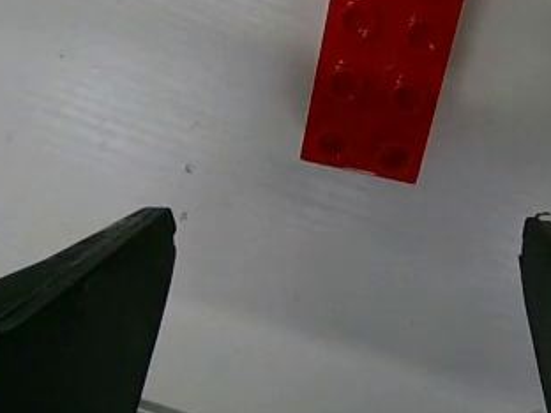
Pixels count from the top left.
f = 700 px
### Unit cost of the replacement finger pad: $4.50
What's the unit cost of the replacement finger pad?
The replacement finger pad costs $4.50.

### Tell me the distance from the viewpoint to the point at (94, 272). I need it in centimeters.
It's 11.4cm away.

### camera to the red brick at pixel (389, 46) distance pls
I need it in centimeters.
It's about 16.4cm away.

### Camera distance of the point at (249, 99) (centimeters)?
The depth is 19.6cm.

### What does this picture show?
A toy building brick lies on a pale surface, with the dark gripper fingers at the left and right edges.

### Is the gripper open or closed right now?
Open

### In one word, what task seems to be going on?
Grasping

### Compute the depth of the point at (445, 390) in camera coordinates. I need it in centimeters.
Roughly 22.7cm.

